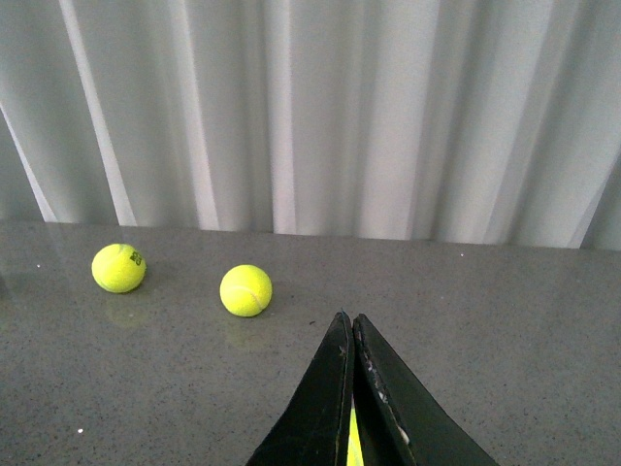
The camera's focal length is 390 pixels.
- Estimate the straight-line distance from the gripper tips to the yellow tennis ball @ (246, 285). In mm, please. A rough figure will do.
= 398
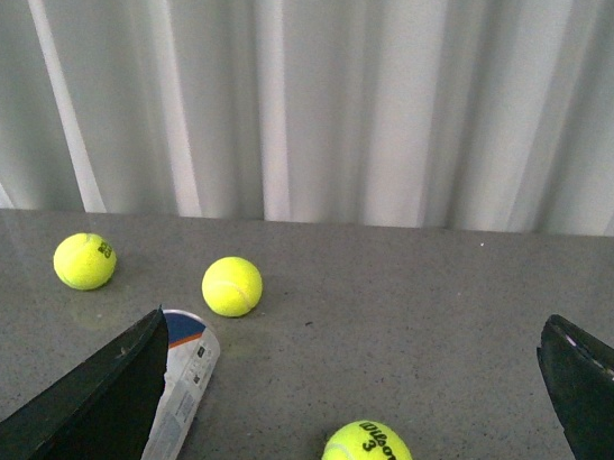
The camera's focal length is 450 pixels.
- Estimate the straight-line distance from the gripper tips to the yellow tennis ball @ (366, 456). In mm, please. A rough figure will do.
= 240
